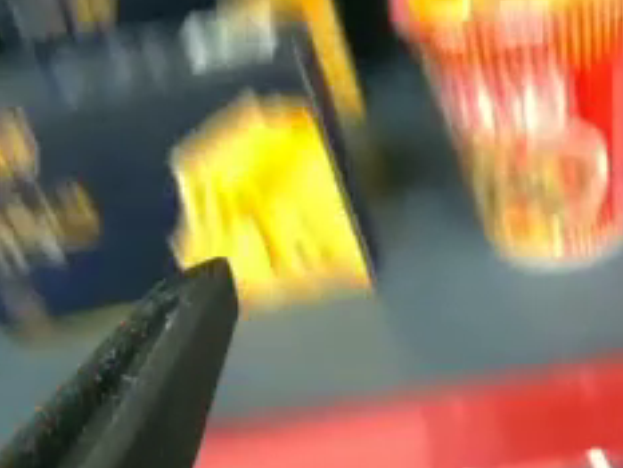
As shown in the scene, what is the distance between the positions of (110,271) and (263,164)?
8.3 cm

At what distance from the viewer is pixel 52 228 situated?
0.363 metres

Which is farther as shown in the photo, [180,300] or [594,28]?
[594,28]

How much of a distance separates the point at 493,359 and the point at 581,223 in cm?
6.6

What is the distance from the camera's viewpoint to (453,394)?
30.2 centimetres

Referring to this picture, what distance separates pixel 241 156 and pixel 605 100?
5.21 inches

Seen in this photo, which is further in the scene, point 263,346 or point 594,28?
point 263,346

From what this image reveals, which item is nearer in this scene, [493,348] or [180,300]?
[180,300]

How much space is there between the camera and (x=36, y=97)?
33.6 centimetres

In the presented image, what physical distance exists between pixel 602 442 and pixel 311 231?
139mm

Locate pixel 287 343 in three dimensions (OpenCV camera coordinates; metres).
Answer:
(-0.008, 0.044, 0.353)

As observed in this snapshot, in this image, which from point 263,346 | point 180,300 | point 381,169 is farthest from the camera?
point 381,169

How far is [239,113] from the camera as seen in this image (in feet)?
1.066

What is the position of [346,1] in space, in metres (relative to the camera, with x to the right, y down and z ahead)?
(0.023, -0.134, 0.532)

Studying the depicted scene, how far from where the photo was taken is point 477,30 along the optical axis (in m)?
0.284

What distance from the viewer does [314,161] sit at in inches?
13.08

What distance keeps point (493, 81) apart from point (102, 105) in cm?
13.6

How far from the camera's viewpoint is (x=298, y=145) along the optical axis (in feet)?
1.081

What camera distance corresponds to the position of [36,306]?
389 mm

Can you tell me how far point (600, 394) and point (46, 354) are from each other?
23.6cm

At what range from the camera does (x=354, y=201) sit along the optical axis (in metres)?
0.347

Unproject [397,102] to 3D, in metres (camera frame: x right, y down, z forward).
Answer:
(0.049, -0.071, 0.491)

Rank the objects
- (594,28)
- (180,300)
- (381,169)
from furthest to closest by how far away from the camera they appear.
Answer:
(381,169) → (594,28) → (180,300)
